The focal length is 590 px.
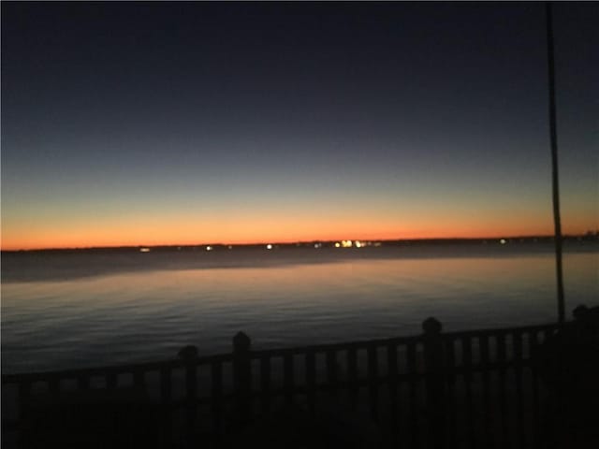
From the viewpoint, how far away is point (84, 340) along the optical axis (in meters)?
27.7

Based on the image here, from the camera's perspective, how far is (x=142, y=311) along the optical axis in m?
39.0

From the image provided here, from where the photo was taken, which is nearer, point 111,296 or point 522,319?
point 522,319

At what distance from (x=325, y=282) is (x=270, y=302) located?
749 inches

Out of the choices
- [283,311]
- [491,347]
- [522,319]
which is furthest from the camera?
[283,311]

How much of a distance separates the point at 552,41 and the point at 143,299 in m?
43.0

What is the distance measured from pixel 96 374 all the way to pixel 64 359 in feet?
64.3

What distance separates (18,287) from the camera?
64.6 metres

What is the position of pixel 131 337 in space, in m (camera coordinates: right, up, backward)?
(-7.97, -5.35, -28.17)

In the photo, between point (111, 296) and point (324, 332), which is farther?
point (111, 296)

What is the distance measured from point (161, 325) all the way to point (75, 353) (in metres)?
7.27

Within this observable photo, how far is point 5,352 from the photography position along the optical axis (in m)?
25.0

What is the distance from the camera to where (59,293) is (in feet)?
185

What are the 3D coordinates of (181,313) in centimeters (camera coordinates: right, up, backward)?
(-741, -560, -3716)

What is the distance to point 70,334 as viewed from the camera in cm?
2958

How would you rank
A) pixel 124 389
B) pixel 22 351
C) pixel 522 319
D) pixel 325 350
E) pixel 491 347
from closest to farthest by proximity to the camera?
pixel 124 389
pixel 325 350
pixel 491 347
pixel 22 351
pixel 522 319

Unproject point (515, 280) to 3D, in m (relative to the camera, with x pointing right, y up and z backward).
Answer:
(20.54, -5.30, -56.50)

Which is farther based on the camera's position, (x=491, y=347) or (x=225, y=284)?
(x=225, y=284)

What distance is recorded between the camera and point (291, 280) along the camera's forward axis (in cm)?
6962

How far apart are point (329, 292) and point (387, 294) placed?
5693mm

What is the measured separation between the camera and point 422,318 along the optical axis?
31.9 meters

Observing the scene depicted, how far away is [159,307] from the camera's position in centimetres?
4147

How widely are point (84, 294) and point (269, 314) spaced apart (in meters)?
25.9
